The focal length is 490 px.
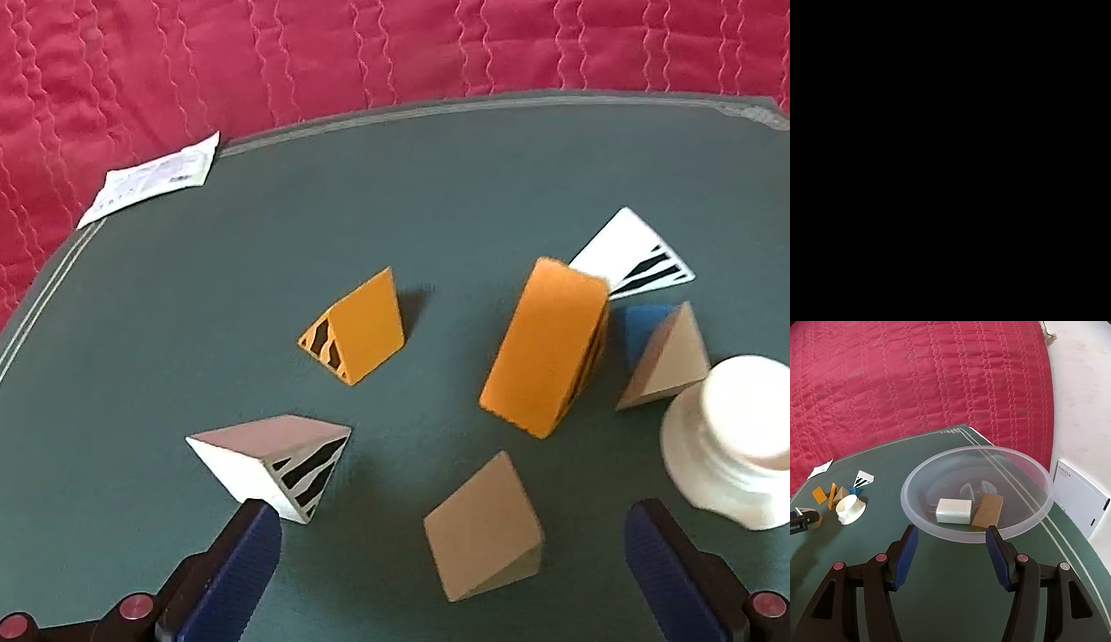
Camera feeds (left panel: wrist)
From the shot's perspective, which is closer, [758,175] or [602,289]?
[602,289]

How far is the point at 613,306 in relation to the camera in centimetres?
20.7

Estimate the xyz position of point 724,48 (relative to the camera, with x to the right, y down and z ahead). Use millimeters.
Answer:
(356, -323, 405)

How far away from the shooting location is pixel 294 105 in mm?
473

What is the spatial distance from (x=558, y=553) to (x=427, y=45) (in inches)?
18.28

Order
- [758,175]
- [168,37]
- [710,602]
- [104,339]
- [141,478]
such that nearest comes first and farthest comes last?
[710,602] → [141,478] → [104,339] → [758,175] → [168,37]

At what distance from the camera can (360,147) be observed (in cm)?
39.3

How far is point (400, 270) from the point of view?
0.824 feet

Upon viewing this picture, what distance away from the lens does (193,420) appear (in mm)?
198

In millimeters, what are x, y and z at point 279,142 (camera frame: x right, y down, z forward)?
(-114, -172, 447)

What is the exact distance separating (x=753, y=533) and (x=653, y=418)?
5.7 cm

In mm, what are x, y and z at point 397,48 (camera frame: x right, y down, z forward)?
(-5, -273, 441)

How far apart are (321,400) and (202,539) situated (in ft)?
0.237

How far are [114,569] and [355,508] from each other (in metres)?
0.099

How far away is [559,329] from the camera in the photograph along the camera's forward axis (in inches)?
6.41

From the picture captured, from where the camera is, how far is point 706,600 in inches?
2.29

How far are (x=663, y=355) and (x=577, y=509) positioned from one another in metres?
0.057

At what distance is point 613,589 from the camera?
117 mm

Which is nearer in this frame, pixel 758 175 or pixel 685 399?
pixel 685 399

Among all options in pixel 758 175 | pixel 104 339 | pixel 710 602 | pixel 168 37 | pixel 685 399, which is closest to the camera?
pixel 710 602

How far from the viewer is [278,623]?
0.418 feet

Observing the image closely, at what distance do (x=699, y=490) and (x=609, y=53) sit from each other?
0.472 meters

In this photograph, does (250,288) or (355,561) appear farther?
(250,288)
